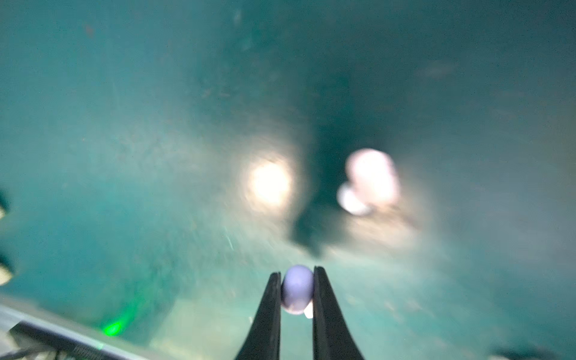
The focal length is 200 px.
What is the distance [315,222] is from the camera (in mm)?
107

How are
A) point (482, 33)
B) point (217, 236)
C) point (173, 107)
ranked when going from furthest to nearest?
point (217, 236) → point (173, 107) → point (482, 33)

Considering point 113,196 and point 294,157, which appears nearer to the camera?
point 294,157

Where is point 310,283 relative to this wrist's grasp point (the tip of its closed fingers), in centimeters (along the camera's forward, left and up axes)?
(-0.7, -1.0, 0.2)

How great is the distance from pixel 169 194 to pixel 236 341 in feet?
0.405

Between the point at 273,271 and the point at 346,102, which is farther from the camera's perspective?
the point at 273,271

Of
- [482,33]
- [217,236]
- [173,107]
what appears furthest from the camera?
[217,236]

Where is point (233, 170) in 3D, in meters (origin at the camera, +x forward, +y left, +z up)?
(0.105, 0.030, -0.003)

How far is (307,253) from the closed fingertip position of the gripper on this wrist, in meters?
0.023

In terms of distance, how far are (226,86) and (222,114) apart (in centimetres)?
1.2

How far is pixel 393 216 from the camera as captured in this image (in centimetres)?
9.7

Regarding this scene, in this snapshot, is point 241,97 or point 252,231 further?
point 252,231

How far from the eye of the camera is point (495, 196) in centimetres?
8.6

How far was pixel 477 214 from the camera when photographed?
0.294 ft

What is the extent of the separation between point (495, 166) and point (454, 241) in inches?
1.45

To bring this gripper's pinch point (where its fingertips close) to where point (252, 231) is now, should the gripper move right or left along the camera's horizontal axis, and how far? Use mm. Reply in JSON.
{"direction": "left", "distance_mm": 21}

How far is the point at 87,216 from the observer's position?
0.141 meters

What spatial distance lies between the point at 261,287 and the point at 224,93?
0.114m

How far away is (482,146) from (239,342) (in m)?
0.196

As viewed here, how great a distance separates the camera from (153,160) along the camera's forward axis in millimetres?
113

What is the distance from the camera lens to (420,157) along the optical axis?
0.086m

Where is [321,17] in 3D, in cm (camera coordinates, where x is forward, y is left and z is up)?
(7.6, -1.2, 5.2)

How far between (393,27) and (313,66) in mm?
31

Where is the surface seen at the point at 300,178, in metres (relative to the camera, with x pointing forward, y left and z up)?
(0.100, -0.005, -0.007)

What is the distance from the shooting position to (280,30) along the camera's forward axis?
0.262ft

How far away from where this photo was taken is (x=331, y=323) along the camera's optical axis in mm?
63

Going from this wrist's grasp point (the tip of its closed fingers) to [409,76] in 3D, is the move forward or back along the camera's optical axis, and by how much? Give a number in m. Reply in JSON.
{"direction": "back", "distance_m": 0.018}
